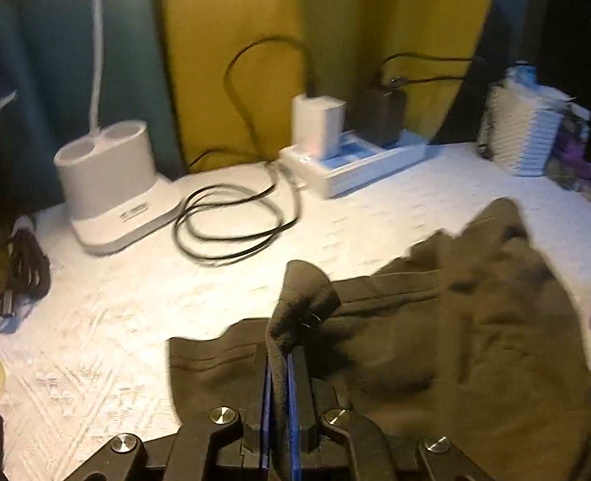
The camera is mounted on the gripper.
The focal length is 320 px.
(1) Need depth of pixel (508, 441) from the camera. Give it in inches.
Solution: about 4.3in
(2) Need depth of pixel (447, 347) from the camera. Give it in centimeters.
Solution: about 14.9cm
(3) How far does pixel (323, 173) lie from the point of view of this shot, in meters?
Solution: about 0.294m
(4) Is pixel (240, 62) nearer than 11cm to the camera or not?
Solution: no
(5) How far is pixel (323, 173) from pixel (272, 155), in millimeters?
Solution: about 84mm
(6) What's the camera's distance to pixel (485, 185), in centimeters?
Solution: about 35.9cm
